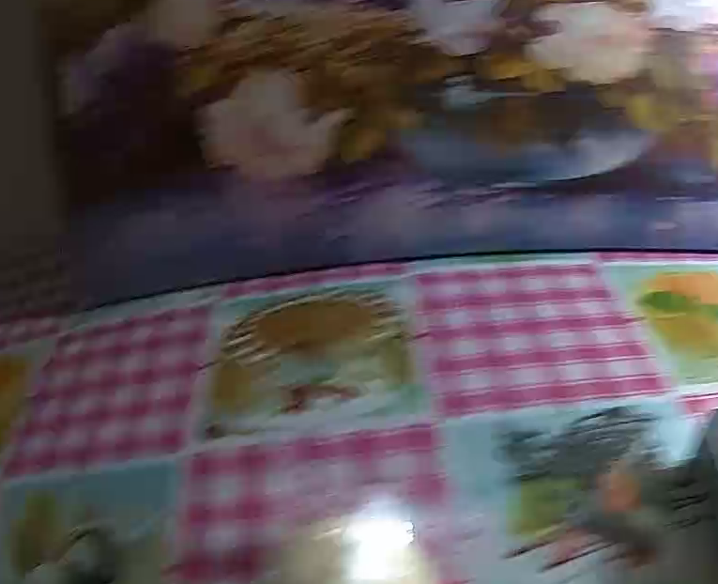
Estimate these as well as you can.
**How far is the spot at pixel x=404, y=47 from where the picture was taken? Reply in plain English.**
Looking through the camera, the spot at pixel x=404, y=47 is about 13.0 in away.

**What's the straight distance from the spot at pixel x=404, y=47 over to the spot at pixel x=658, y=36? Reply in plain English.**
The spot at pixel x=404, y=47 and the spot at pixel x=658, y=36 sit about 6.4 in from each other.

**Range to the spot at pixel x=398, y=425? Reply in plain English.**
The range from the camera to the spot at pixel x=398, y=425 is 10.3 in.

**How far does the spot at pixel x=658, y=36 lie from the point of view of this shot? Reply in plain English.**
The image puts the spot at pixel x=658, y=36 at a depth of 12.5 in.

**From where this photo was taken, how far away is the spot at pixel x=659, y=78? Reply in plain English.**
Looking through the camera, the spot at pixel x=659, y=78 is about 12.9 in away.

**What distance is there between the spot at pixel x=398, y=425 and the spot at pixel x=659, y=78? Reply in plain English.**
From the spot at pixel x=398, y=425 to the spot at pixel x=659, y=78 it is 11.0 in.

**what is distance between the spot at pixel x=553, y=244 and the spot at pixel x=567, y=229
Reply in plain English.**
The actual distance between the spot at pixel x=553, y=244 and the spot at pixel x=567, y=229 is close to 0.6 in.

